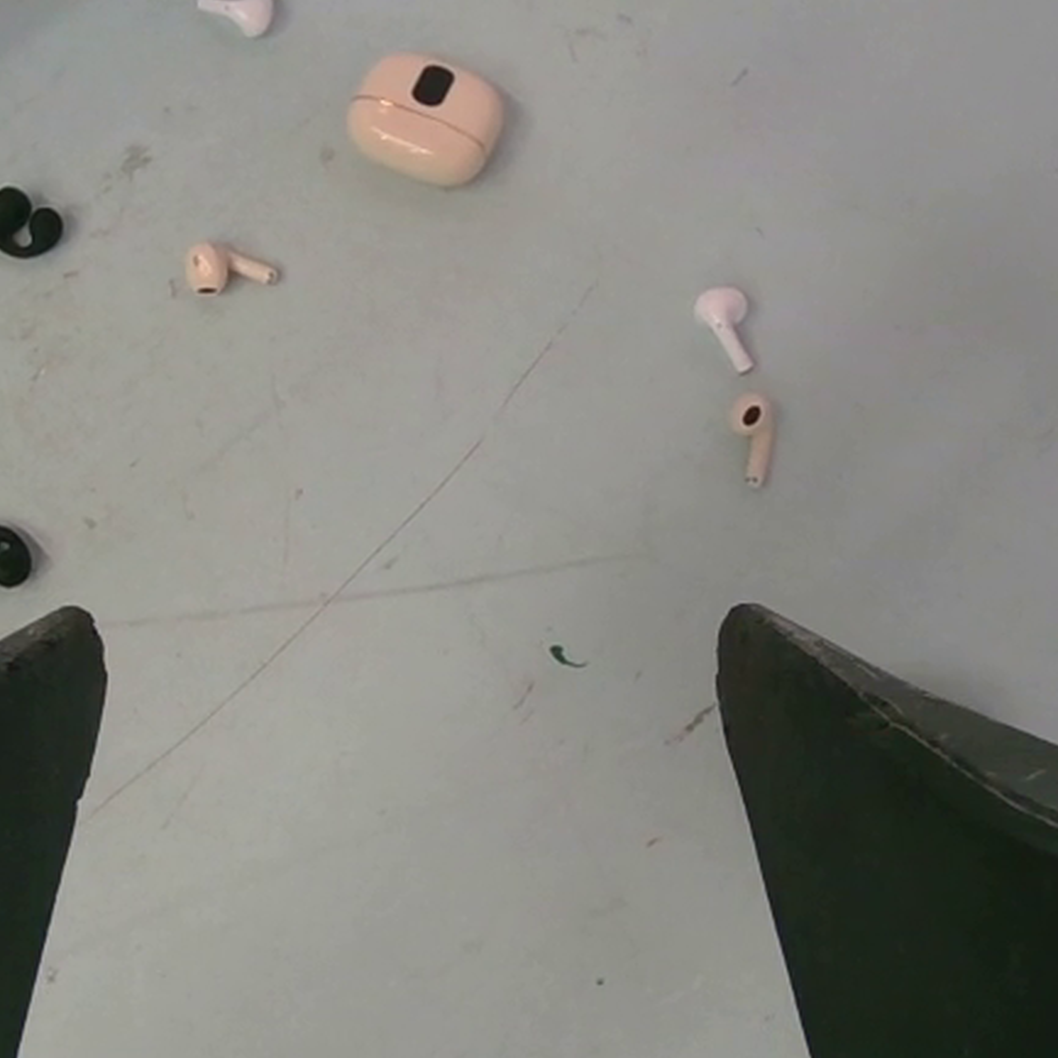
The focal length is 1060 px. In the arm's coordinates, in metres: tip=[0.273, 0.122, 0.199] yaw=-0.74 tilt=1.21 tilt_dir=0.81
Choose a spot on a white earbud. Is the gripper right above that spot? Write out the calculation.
White earbud: pixel (722, 306)
Going straight down, the gripper lands at: (388, 753)
Error right in the image ~ 0.117 m
Error up in the image ~ 0.150 m
Image right, in the arm's axes = (cos(yaw), sin(yaw)) = (cos(-0.74), sin(-0.74)) = (0.738, -0.674)
Image up, in the arm's axes = (-sin(yaw), cos(yaw)) = (0.674, 0.738)
Move = error right * image right + error up * image up = 0.117 * (0.738, -0.674) + 0.150 * (0.674, 0.738) = (0.187, 0.032) m
New position = tip + move = (0.273, 0.122) + (0.187, 0.032) = (0.460, 0.154) m
Length of the move = sqrt(0.187**2 + 0.032**2) = 0.190 m
Lined up (within 0.02 m)? 0.190 >= 0.02, so no
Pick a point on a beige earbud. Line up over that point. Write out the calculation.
Beige earbud: pixel (216, 262)
Going straight down, the gripper lands at: (388, 753)
Error right in the image ~ -0.060 m
Error up in the image ~ 0.166 m
Image right, in the arm's axes = (cos(yaw), sin(yaw)) = (cos(-0.74), sin(-0.74)) = (0.738, -0.674)
Image up, in the arm's axes = (-sin(yaw), cos(yaw)) = (0.674, 0.738)
Move = error right * image right + error up * image up = -0.060 * (0.738, -0.674) + 0.166 * (0.674, 0.738) = (0.068, 0.163) m
New position = tip + move = (0.273, 0.122) + (0.068, 0.163) = (0.341, 0.285) m
Length of the move = sqrt(0.068**2 + 0.163**2) = 0.177 m
Lined up already (within 0.02 m)? 0.177 >= 0.02, so no
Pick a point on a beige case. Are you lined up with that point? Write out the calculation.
Beige case: pixel (426, 108)
Going straight down, the gripper lands at: (388, 753)
Error right in the image ~ 0.014 m
Error up in the image ~ 0.221 m
Image right, in the arm's axes = (cos(yaw), sin(yaw)) = (cos(-0.74), sin(-0.74)) = (0.738, -0.674)
Image up, in the arm's axes = (-sin(yaw), cos(yaw)) = (0.674, 0.738)
Move = error right * image right + error up * image up = 0.014 * (0.738, -0.674) + 0.221 * (0.674, 0.738) = (0.159, 0.154) m
New position = tip + move = (0.273, 0.122) + (0.159, 0.154) = (0.432, 0.276) m
Length of the move = sqrt(0.159**2 + 0.154**2) = 0.221 m
Lined up (within 0.02 m)? 0.221 >= 0.02, so no
